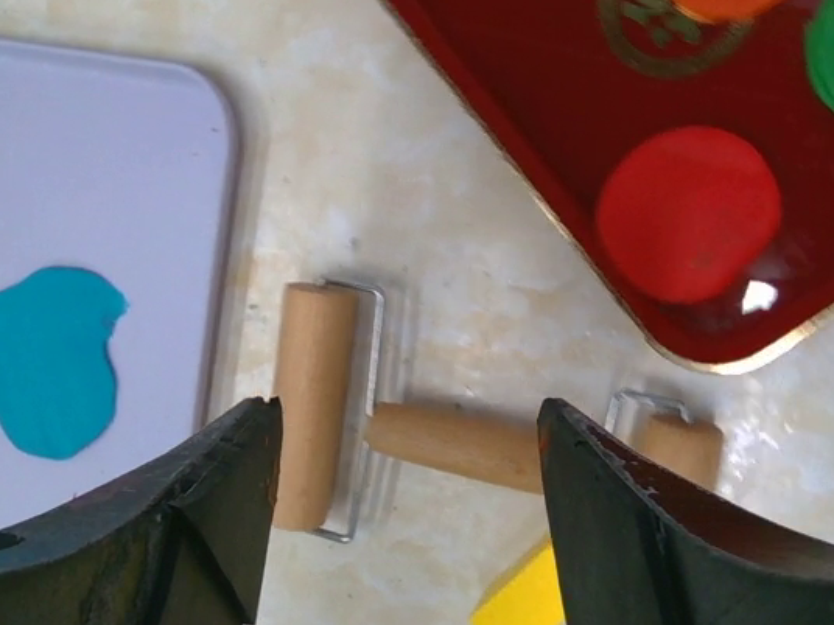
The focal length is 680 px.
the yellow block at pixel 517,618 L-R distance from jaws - 1.6 in to the right
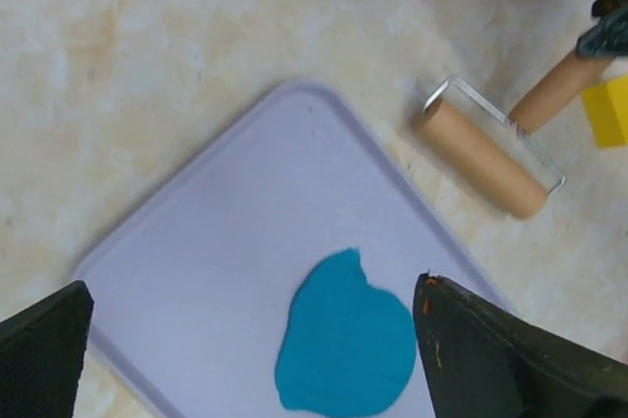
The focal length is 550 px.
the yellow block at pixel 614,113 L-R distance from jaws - 10.4 in to the right
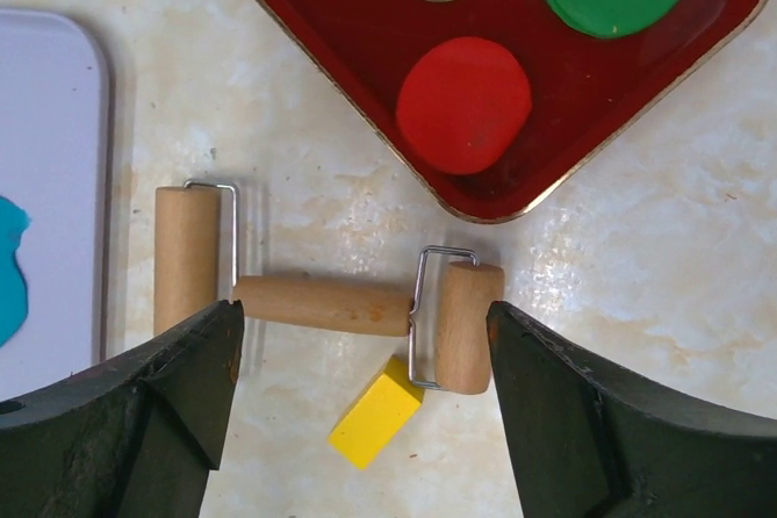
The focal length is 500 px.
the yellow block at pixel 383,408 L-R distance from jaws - 0.3 in to the right
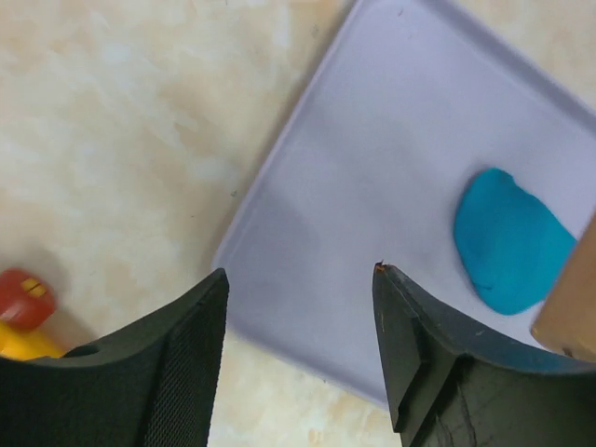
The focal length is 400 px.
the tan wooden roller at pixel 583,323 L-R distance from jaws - 4.5 in to the right
